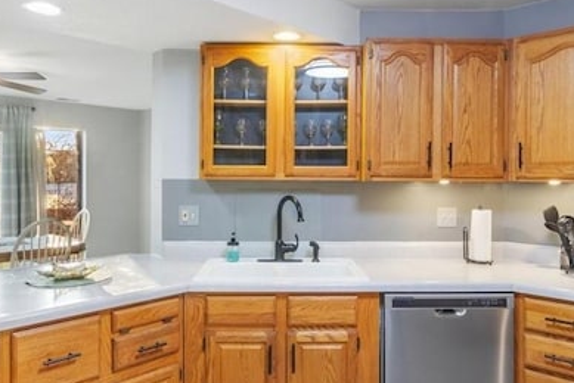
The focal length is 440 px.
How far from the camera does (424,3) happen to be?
2.54 m

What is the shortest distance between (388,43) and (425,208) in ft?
3.34

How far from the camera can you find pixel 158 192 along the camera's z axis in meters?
2.71

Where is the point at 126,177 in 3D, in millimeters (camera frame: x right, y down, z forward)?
(-2421, -213, 6578)

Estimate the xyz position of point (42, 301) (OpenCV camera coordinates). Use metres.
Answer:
(-0.95, 0.42, 1.69)

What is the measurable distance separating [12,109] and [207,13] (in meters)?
4.30

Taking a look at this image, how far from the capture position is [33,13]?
2089 millimetres

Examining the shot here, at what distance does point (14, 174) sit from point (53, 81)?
4.76ft

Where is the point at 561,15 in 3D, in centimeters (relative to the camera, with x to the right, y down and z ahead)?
(150, -96, 246)

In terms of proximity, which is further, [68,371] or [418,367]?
[418,367]

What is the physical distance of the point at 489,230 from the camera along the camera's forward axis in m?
2.54

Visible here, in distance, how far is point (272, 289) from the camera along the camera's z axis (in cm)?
209

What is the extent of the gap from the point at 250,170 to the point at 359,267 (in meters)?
0.81

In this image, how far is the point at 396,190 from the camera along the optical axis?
2762 millimetres

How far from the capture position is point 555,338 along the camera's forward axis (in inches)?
80.0

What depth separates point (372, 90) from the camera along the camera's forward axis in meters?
2.46

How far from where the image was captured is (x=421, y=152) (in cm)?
247

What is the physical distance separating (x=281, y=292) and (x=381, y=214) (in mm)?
961

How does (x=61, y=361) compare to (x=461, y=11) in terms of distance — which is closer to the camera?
(x=61, y=361)

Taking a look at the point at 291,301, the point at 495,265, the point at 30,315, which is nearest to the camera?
the point at 30,315

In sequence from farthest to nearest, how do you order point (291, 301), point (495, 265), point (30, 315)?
point (495, 265) > point (291, 301) > point (30, 315)

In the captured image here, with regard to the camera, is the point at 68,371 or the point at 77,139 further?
the point at 77,139

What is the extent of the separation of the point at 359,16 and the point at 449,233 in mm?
1419
